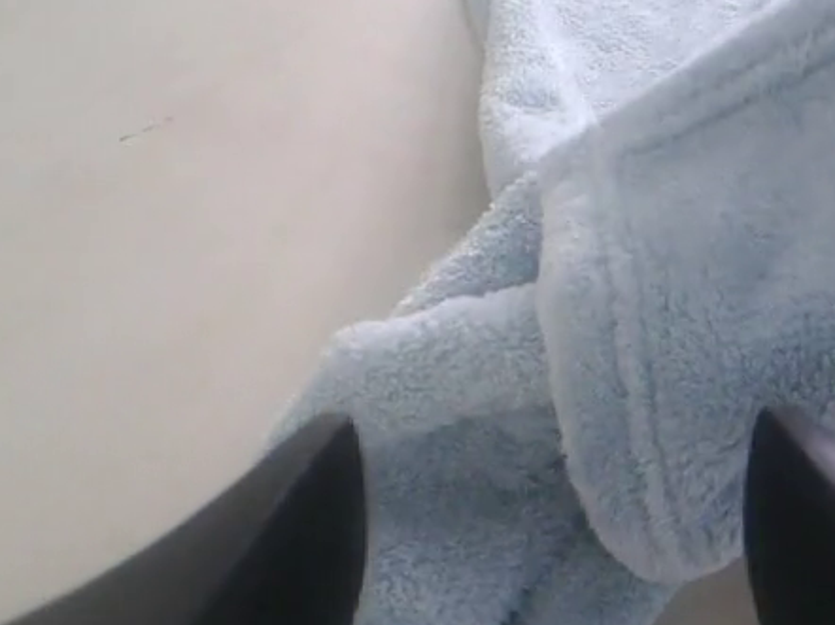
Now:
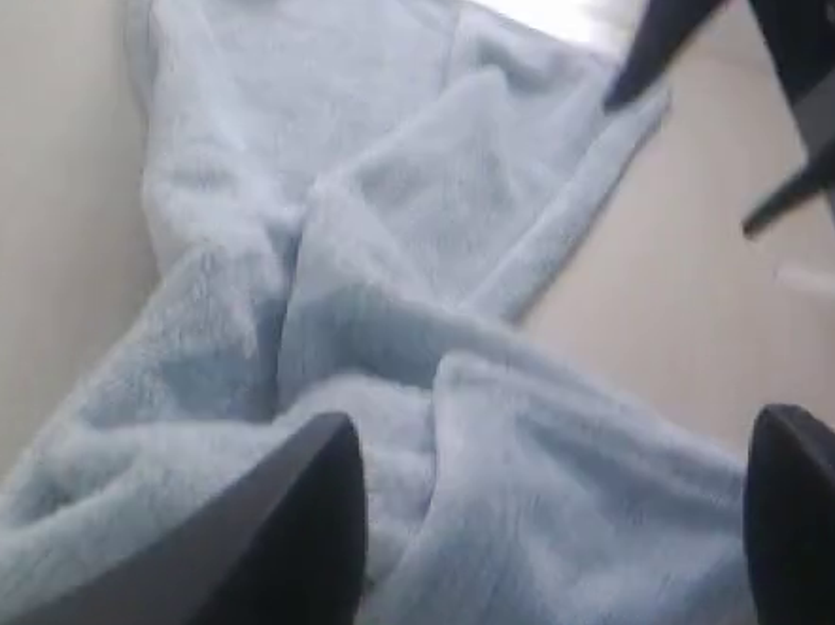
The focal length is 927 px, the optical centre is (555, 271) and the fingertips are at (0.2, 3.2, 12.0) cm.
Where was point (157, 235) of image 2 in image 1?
[490, 155]
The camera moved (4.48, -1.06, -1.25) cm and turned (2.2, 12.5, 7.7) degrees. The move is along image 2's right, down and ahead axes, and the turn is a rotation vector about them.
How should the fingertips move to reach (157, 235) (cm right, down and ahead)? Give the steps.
In image 1: (490, 155)
Lens distortion: small
With the camera's turn undone = (490, 155) rotated by (-2.2, -12.5, -7.7) degrees = (268, 211)
Parallax in x = 268 - 157 = 111 px
Pixels from centre = 268 - 555 = -287 px
Depth = (focal length * move right - pixels from centre * move ahead) / parallax = (927 * 4.48 - (-287) * (-1.25)) / 111 = (4152.96 - 358.75) / 111 = 3794.21 / 111 = 34.2 cm
Right of the camera = (x - centre x) * depth / focal length = (157 - 555) * 34.2 / 927 = -14.7 cm
Down from the camera = (y - centre y) * depth / focal length = (235 - 271) * 34.2 / 927 = -1.3 cm
From the fingertips = (right, down, depth) - fingertips = (-14.7, -1.3, 34.2) - (0.2, 3.2, 12.0) = (-14.9, -4.5, 22.2) cm
Is that point where the fingertips would close? no
